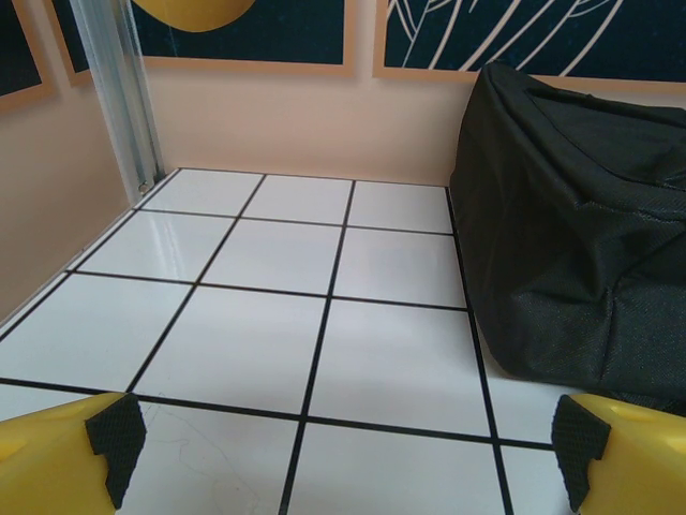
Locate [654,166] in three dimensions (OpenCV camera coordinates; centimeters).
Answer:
(15.6, -4.6, 20.9)

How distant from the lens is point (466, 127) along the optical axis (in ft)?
1.263

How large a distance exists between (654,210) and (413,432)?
0.484ft

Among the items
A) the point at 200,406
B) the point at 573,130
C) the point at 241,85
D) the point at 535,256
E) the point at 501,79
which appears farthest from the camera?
the point at 241,85

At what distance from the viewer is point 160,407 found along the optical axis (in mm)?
227

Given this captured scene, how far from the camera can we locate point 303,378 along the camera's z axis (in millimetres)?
245

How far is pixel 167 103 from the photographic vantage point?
469 millimetres

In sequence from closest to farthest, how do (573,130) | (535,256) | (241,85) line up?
1. (535,256)
2. (573,130)
3. (241,85)

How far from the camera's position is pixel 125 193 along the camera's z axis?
0.477 meters

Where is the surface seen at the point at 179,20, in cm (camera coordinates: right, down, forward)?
(-16.4, -24.3, 42.6)

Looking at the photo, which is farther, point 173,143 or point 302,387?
point 173,143

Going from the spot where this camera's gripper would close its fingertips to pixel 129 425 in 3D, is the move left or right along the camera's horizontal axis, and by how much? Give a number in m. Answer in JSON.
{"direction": "left", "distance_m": 0.047}

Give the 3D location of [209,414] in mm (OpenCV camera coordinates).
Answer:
(-70, 82, 224)

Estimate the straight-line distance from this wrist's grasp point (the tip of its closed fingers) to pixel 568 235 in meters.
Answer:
0.136

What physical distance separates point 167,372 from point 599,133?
30.1 cm

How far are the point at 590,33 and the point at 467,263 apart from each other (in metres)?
0.272

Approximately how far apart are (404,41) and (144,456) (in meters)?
0.407

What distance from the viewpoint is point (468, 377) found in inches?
9.82

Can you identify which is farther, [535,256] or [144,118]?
[144,118]

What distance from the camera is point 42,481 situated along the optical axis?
65 millimetres

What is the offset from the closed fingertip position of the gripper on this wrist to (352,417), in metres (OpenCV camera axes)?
(0.004, 0.050, 0.131)

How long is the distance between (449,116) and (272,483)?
15.13 inches

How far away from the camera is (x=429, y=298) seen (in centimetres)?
30.7

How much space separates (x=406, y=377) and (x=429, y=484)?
63 millimetres

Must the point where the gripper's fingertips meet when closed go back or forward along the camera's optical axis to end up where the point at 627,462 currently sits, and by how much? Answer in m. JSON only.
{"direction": "back", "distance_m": 0.022}

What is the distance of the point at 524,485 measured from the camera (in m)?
0.198

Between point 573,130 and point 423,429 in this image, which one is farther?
point 573,130
